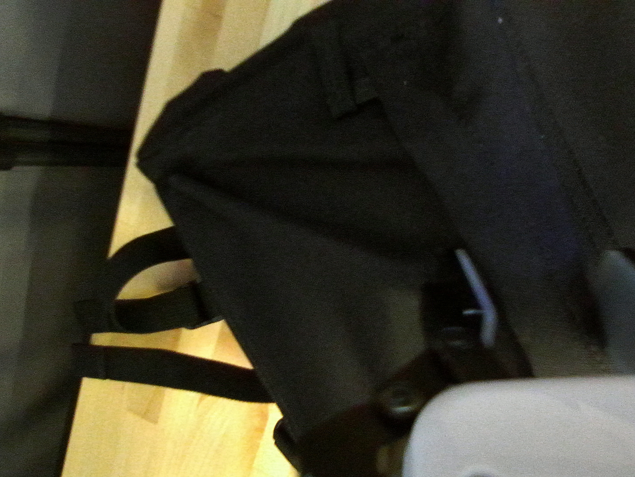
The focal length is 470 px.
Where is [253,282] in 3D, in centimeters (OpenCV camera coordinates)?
(-3.2, 2.2, 23.7)

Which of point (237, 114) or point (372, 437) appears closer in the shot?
point (372, 437)

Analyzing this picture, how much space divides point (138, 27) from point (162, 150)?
36.0 cm

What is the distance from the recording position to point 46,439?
620mm

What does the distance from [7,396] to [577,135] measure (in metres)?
0.613

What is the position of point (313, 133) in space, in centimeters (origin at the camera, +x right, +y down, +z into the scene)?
(-0.2, -5.1, 23.0)

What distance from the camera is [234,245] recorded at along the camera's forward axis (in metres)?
0.241

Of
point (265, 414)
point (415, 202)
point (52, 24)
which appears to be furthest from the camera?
point (52, 24)

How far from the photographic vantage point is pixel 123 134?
1.882ft

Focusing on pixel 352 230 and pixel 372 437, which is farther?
pixel 352 230

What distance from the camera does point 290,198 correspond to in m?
0.233

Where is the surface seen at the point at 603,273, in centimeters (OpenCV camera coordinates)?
(9.4, 1.2, 14.7)

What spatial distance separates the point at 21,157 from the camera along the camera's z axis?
0.452 meters

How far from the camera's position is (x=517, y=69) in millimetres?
189

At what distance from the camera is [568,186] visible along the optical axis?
0.607 ft

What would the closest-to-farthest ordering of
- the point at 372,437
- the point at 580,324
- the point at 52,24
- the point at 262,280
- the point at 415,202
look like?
the point at 372,437
the point at 580,324
the point at 415,202
the point at 262,280
the point at 52,24

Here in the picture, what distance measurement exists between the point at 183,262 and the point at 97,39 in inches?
11.55

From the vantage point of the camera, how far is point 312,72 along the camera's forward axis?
0.756 ft

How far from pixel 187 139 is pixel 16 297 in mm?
366

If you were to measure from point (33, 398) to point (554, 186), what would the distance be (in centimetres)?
62.1

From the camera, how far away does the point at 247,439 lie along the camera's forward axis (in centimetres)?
36.1

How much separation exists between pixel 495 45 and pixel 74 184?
1.535 ft
